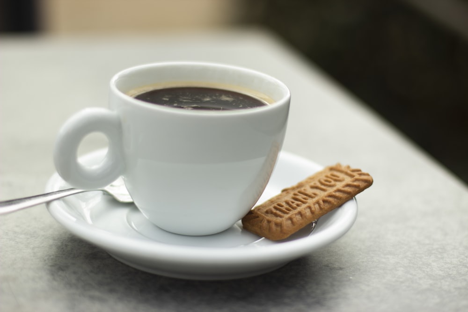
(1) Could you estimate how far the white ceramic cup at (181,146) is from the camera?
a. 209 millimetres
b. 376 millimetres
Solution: b. 376 millimetres
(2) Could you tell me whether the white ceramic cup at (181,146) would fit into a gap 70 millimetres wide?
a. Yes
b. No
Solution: b. No
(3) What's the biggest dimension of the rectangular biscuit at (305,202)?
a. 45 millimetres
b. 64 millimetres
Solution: b. 64 millimetres
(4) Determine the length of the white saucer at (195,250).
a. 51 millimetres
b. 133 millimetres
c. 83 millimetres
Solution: b. 133 millimetres
